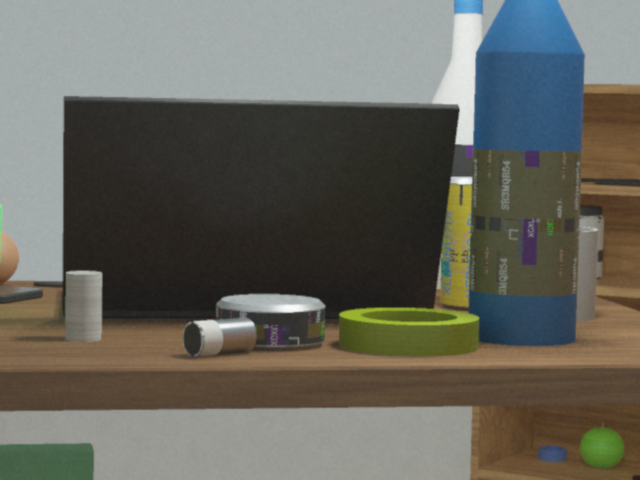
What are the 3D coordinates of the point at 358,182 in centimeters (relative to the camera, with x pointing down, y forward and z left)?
(-4.8, 147.8, -3.2)

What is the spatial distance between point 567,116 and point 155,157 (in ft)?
1.105

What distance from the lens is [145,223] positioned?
1475 mm

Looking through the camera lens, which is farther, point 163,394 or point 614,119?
point 614,119

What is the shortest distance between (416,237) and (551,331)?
17.0 cm

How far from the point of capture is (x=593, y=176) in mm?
3113

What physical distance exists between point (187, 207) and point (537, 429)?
183.6 cm

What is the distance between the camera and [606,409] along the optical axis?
3.125 metres

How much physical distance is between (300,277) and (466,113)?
356mm

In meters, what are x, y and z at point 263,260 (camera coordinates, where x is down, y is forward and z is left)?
(0.018, 1.506, 0.048)

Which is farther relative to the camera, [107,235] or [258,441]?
[258,441]

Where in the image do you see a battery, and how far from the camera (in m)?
(219, 337), 1.298 m

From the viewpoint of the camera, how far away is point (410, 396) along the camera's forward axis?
127.6 centimetres

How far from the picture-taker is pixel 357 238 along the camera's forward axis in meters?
1.506

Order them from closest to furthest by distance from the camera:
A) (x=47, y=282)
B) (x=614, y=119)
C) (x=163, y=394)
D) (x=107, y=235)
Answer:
1. (x=163, y=394)
2. (x=107, y=235)
3. (x=47, y=282)
4. (x=614, y=119)

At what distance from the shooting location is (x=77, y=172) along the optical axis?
4.735ft

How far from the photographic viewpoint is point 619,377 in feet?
4.273

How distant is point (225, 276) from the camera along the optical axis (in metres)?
1.510
